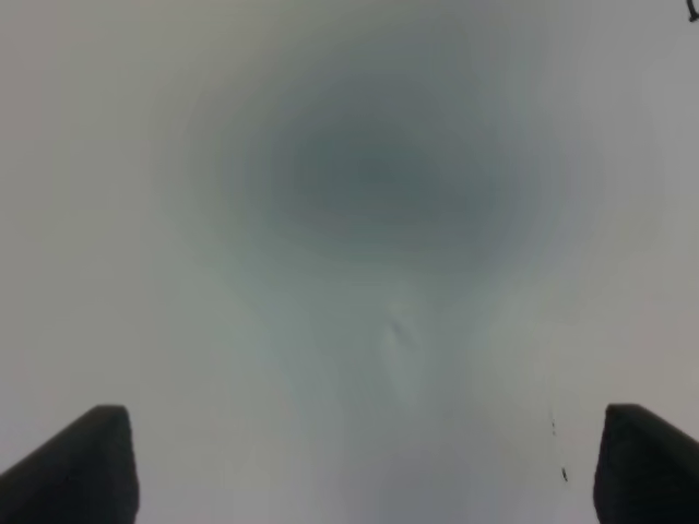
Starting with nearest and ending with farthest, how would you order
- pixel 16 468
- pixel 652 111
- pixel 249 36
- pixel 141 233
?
pixel 16 468
pixel 652 111
pixel 249 36
pixel 141 233

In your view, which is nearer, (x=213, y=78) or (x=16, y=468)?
(x=16, y=468)

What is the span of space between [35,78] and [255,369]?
0.19m

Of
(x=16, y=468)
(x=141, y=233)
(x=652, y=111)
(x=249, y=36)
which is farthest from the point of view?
(x=141, y=233)

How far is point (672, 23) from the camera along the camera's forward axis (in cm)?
30.4

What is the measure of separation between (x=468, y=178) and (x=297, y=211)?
0.09 meters

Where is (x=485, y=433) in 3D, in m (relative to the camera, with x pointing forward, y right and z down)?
(0.343, 0.067, 0.087)

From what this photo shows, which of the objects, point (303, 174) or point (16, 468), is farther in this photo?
point (303, 174)

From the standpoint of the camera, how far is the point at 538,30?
1.026ft

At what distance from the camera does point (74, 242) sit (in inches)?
14.22

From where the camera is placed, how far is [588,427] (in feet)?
1.10

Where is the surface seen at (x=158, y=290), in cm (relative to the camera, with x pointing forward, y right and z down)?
(35.9, -10.6, 1.3)

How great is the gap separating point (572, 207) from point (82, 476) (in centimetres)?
27.3

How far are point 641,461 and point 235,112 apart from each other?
0.28m

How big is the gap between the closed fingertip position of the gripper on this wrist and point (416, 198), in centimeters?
22.0

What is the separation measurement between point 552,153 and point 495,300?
0.08 metres

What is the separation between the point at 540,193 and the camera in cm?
32.4

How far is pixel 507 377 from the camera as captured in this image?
338 millimetres

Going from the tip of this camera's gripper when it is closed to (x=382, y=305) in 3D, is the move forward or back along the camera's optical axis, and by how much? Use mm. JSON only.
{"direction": "forward", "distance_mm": 219}

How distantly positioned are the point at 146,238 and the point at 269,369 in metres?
0.10

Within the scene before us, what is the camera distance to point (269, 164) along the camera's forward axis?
1.116ft

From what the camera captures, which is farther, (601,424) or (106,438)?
(601,424)

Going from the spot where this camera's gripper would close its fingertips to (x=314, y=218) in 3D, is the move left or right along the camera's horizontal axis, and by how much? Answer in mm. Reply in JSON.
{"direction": "left", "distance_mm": 25}

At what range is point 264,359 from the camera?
13.99 inches

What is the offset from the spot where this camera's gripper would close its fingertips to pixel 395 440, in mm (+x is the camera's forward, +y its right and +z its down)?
(227, 18, 62)

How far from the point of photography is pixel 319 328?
34.9 centimetres

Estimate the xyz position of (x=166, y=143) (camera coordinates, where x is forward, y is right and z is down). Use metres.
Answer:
(0.346, -0.098, -0.064)
